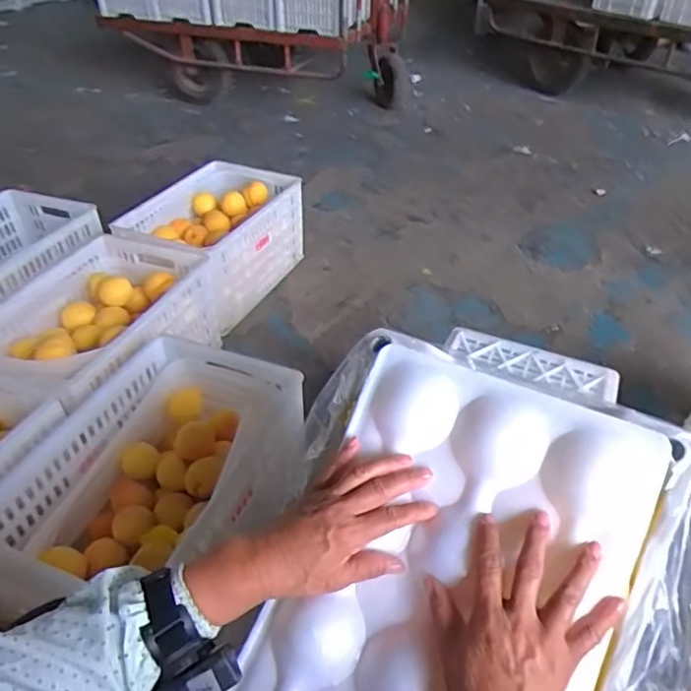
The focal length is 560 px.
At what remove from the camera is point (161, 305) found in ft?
3.779

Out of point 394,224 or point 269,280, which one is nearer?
point 269,280

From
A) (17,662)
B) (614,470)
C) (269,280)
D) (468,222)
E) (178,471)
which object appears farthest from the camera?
(468,222)

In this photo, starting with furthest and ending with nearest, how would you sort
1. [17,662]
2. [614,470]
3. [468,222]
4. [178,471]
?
[468,222]
[178,471]
[614,470]
[17,662]

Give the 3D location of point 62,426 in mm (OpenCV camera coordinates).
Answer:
(-457, 131, 907)

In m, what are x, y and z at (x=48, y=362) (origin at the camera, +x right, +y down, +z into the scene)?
(-0.533, 0.031, 1.009)

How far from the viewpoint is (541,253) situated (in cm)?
177.5

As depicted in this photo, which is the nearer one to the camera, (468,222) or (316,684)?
(316,684)

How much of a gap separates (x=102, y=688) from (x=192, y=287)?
0.937 metres

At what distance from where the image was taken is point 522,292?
1587mm

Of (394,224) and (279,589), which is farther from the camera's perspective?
(394,224)

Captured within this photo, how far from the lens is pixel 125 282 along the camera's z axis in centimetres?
128.5

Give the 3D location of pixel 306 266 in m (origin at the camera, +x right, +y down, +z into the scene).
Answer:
(-0.115, -0.235, 1.669)

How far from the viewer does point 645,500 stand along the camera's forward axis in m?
0.445

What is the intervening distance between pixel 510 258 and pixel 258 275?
75.5 cm

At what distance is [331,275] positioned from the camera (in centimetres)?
164.9

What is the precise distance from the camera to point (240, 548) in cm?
46.4

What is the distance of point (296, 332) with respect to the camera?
4.826 feet

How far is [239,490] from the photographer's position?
86.8 centimetres

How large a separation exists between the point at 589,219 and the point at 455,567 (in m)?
1.918

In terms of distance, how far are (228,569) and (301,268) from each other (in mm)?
1285

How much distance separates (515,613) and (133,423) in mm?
766

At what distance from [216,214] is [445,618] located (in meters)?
1.361
